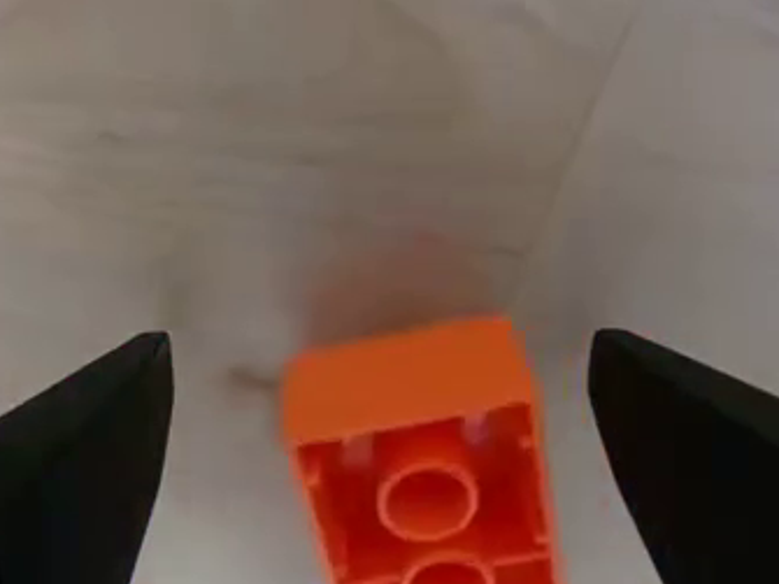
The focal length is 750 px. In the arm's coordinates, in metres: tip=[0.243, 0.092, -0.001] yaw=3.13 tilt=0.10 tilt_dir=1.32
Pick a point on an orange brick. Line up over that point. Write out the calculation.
Orange brick: pixel (424, 473)
Spot straight below the gripper: (376, 362)
Error right in the picture ≈ 0.006 m
Error up in the picture ≈ -0.007 m
Picture right, in the arm's axes = (cos(yaw), sin(yaw)) = (cos(3.13), sin(3.13)) = (-1.000, 0.012)
Picture up, in the arm's axes = (-sin(yaw), cos(yaw)) = (-0.012, -1.000)
Move = error right × picture right + error up × picture up = 0.006 × (-1.000, 0.012) + (-0.007) × (-0.012, -1.000) = (-0.006, 0.007) m
New position = tip + move = (0.243, 0.092) + (-0.006, 0.007) = (0.237, 0.099) m
Length of the move = √((-0.006)² + 0.007²) = 0.009 m
Lined up to begin with (within 0.02 m)? 0.009 < 0.02, so yes
